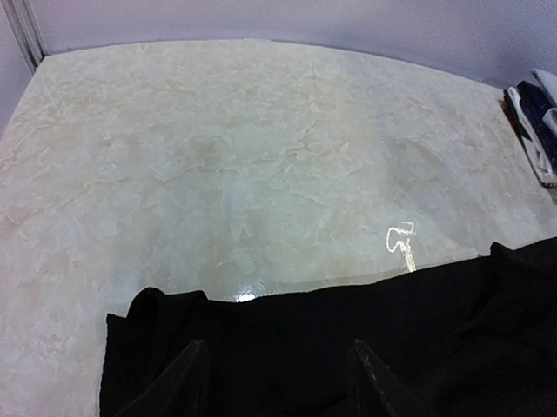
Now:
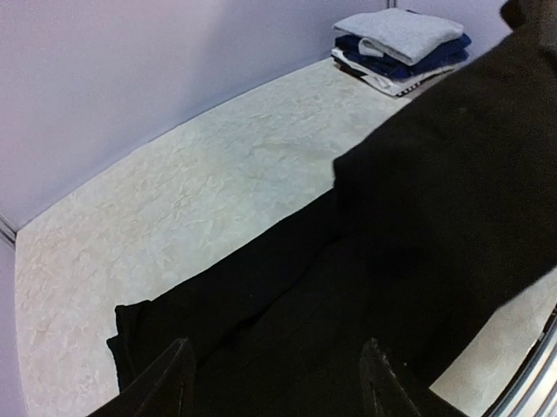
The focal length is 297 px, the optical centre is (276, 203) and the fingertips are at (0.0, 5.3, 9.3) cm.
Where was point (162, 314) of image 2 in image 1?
[222, 334]
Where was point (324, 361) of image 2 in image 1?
out of view
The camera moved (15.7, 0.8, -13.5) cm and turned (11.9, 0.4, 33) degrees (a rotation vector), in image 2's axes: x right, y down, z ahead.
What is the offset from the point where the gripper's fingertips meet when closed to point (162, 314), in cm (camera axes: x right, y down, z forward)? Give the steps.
In image 1: (222, 334)
Lens distortion: too large to triangulate
Depth ≈ 30.6 cm
Right of the camera ≈ -13.0 cm
Down from the camera ≈ 12.6 cm
From the fingertips = (right, down, depth) − fingertips = (-13.0, 12.6, 30.6) − (0.0, 5.3, 9.3) = (-13.0, 7.3, 21.3) cm
Between the fingers? no
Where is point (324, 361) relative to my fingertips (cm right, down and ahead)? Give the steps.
In image 1: out of view, so can't triangulate
Depth ≈ 26.3 cm
Right of the camera ≈ 4.7 cm
Down from the camera ≈ 15.7 cm
From the fingertips = (right, down, depth) − fingertips = (4.7, 15.7, 26.3) − (0.0, 5.3, 9.3) = (4.7, 10.4, 17.0) cm
Between the fingers? no
